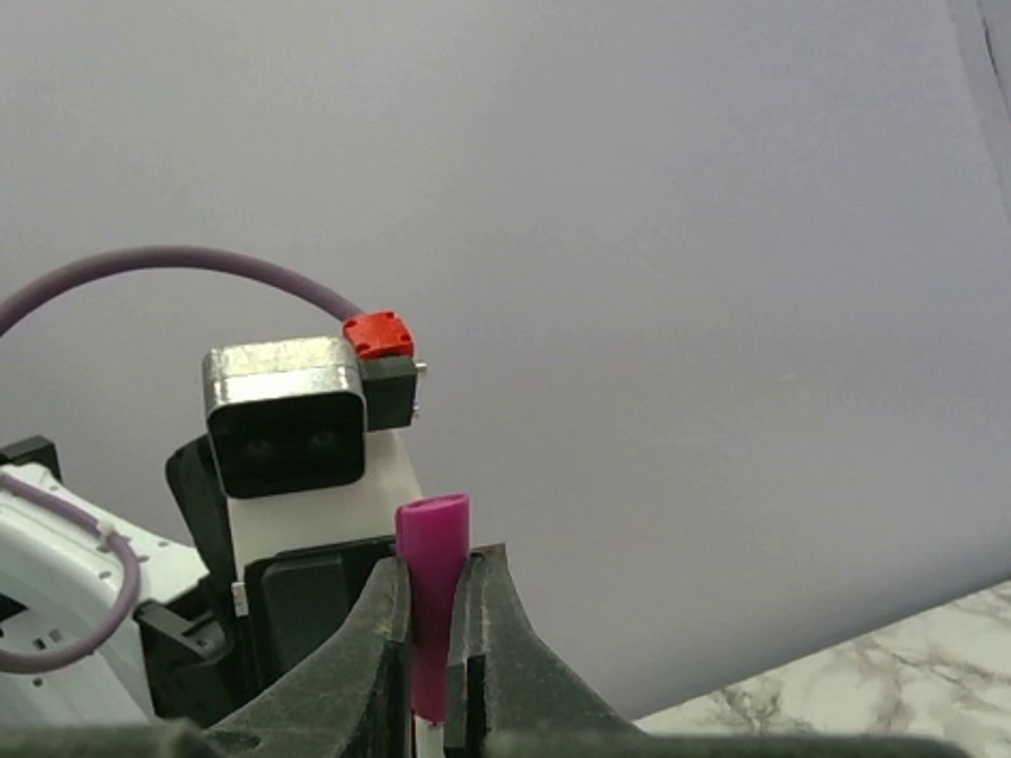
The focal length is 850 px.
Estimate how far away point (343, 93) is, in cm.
68.6
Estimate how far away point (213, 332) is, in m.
0.698
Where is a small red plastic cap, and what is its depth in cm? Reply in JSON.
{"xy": [378, 337], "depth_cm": 24.5}
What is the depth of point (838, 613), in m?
0.817
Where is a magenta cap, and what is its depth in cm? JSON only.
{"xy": [429, 529], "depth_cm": 13.7}
